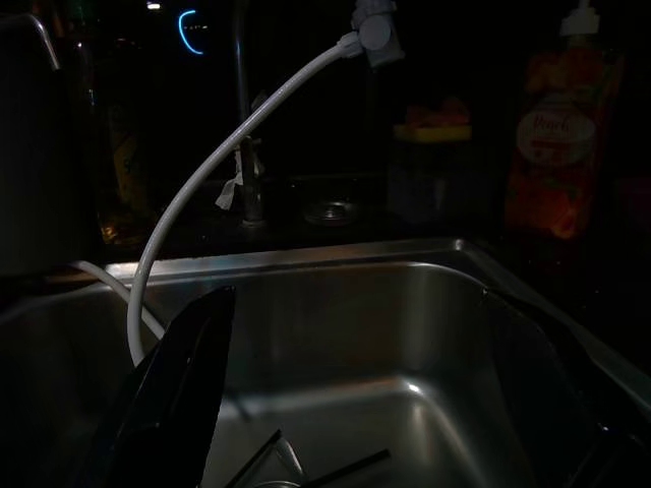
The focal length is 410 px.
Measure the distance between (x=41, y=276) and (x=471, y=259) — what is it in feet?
1.558

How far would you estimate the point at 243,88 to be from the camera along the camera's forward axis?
1.506ft

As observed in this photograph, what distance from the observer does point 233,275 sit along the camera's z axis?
18.26 inches

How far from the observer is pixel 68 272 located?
44.6cm

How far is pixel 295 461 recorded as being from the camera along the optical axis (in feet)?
1.501

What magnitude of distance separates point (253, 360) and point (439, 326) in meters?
0.226

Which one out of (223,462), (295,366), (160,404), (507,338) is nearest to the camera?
(160,404)

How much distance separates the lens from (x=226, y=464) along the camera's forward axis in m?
0.457

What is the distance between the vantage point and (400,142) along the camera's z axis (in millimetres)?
514

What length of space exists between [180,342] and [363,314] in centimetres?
43.2

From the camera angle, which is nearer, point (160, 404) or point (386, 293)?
point (160, 404)

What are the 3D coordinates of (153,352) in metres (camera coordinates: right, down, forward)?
(-0.032, 0.021, 0.076)

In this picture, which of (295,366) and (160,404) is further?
(295,366)

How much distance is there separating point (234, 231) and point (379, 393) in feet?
0.896

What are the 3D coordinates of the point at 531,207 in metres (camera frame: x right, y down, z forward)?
(0.232, -0.033, 0.464)

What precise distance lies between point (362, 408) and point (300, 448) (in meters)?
0.089

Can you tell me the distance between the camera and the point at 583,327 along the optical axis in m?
0.321

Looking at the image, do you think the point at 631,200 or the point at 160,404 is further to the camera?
the point at 631,200

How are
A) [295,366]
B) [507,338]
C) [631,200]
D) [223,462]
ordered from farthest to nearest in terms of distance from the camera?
[295,366] > [223,462] > [631,200] > [507,338]

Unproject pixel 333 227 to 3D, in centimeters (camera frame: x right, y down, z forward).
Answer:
(1.0, -1.2, 51.6)

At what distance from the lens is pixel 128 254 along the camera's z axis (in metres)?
0.469

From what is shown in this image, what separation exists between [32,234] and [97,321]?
11.1cm

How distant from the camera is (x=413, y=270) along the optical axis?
0.489m
